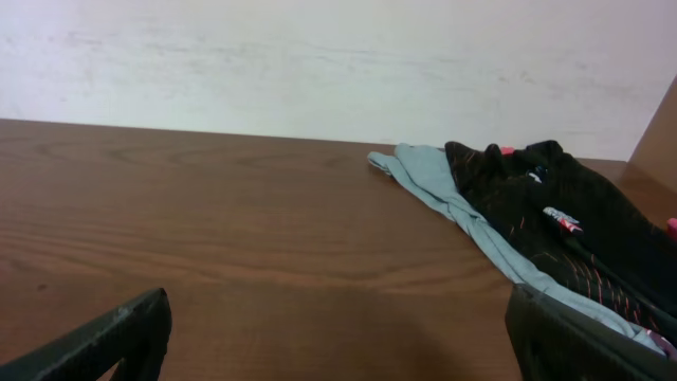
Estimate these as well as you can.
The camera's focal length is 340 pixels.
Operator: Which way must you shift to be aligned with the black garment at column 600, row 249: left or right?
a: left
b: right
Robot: b
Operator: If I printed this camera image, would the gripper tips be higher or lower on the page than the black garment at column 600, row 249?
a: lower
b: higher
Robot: a
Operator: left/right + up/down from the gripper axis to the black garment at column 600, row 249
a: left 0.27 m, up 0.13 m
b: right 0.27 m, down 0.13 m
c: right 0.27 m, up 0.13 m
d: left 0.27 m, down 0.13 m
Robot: b
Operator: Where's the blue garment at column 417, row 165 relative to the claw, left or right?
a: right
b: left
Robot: a
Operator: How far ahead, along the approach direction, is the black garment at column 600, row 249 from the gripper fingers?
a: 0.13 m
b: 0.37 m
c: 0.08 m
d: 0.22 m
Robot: d
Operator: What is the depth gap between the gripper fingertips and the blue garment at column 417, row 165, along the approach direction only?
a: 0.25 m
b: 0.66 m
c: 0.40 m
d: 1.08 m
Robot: c
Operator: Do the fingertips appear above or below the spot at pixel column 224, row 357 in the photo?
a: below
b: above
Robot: b
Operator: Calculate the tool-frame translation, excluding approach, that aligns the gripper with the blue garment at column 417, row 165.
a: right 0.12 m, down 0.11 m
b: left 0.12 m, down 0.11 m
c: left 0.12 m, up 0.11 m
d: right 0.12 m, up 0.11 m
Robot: a
